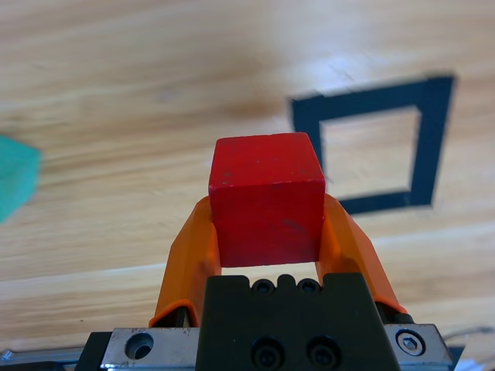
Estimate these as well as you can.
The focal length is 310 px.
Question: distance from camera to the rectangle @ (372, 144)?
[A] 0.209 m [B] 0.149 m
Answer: [A]

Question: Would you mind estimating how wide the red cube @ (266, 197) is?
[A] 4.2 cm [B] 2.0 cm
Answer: [A]

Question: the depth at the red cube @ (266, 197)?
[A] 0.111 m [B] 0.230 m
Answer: [A]

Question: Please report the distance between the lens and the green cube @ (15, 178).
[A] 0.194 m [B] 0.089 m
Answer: [A]

